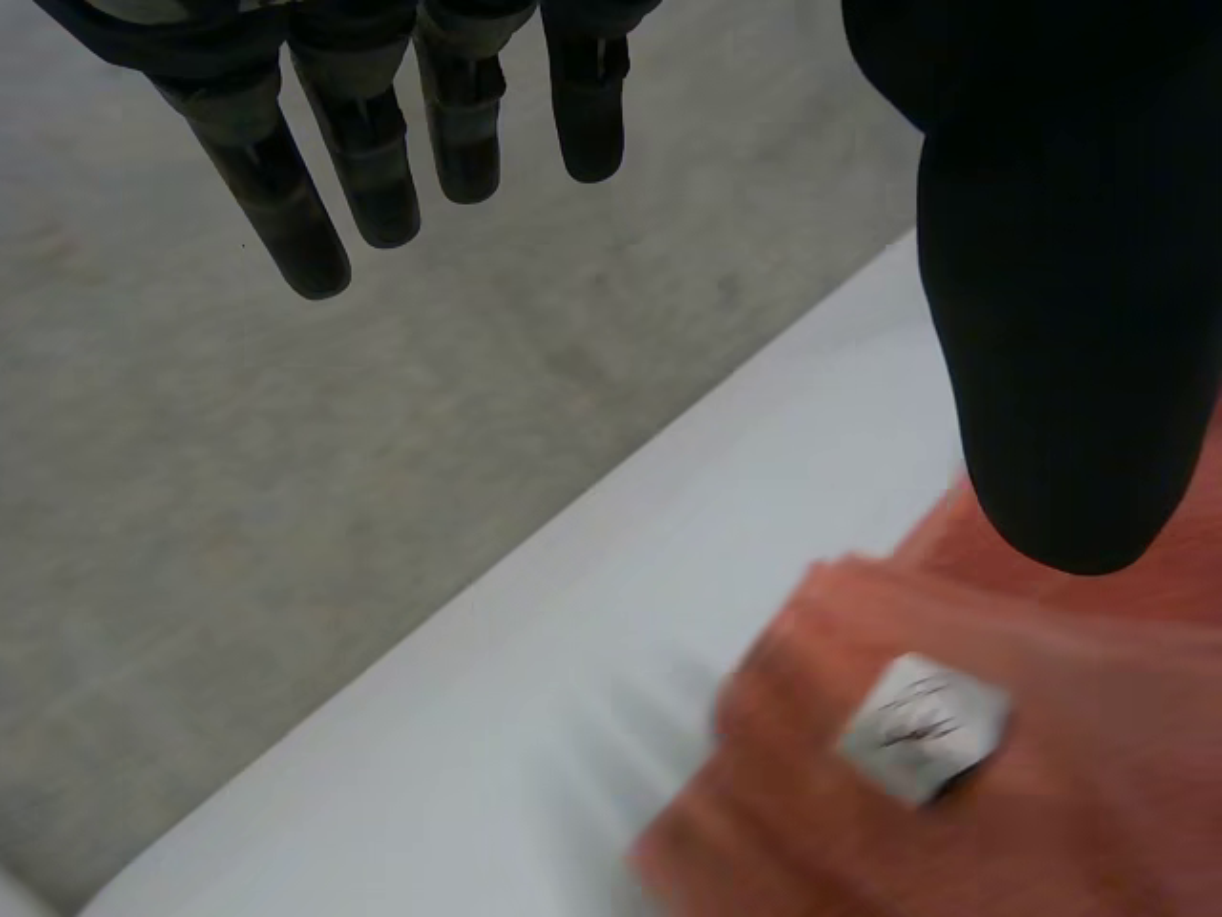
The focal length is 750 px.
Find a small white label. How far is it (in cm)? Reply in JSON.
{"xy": [913, 734], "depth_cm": 24.0}
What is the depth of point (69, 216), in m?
0.556
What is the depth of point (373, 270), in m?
0.635
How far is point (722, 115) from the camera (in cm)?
74.1
